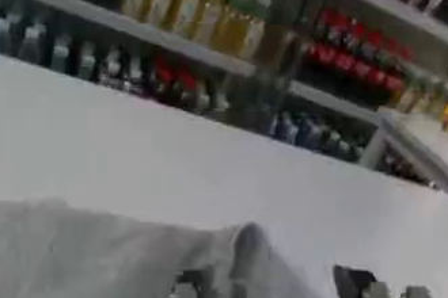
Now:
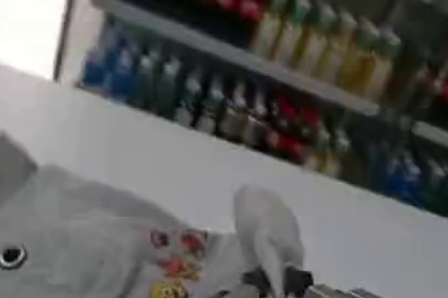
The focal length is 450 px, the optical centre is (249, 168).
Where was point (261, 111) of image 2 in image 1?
[137, 77]
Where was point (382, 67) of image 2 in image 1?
[255, 28]
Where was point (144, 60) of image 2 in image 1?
[1, 22]
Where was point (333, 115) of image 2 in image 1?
[213, 80]
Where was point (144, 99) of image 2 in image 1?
hidden
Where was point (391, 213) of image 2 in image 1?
[255, 146]
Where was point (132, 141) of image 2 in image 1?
out of view
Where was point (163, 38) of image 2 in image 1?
out of view
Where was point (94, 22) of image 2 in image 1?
out of view
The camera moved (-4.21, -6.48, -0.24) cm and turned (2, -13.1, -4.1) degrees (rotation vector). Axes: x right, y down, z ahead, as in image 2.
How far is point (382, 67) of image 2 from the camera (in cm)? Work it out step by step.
Match in image 1: (255, 28)
Lens distortion: small
With the camera's turn undone = (255, 28) rotated by (-2, 13.1, 4.1) degrees = (369, 45)
Disparity in y = 45 - 67 = -22 px
Pixels from centre = 45 - 168 = -123 px
Depth = (focal length * move down - pixels from centre * move ahead) / disparity = (450 * (-6.48) - (-123) * (-0.24)) / (-22) = (-2916 - 29.52) / (-22) = -2945.52 / (-22) = 133.9 cm
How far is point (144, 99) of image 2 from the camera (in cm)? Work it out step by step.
Match in image 1: hidden, so can't triangulate
Estimated depth ~ 134.3 cm
